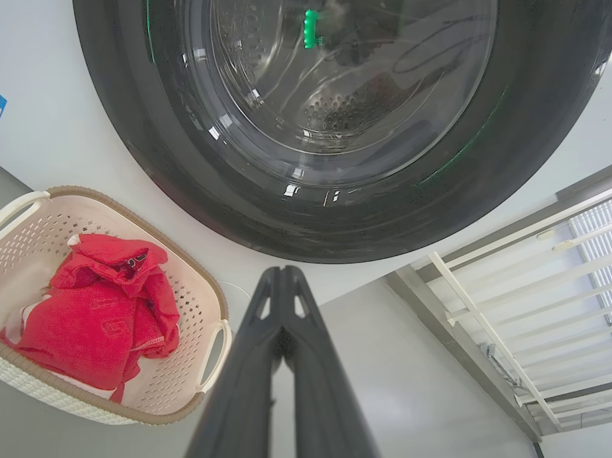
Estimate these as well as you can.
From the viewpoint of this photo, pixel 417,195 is 16.1 in away.
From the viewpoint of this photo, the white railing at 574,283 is 65.8 in away.
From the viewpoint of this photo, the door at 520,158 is 14.4 in away.
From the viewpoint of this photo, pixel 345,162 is 17.5 in away.
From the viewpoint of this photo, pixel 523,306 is 70.4 in away.
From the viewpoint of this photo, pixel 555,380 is 81.4 in away.
